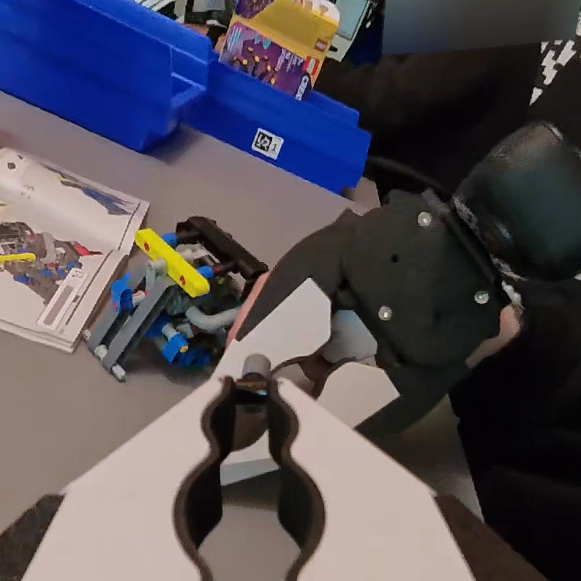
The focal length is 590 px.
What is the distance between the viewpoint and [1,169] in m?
0.416

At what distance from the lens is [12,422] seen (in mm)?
238

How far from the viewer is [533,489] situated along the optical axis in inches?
13.33

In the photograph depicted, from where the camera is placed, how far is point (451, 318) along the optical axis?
0.258 metres

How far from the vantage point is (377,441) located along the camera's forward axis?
346 millimetres

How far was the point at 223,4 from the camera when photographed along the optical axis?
1291 mm
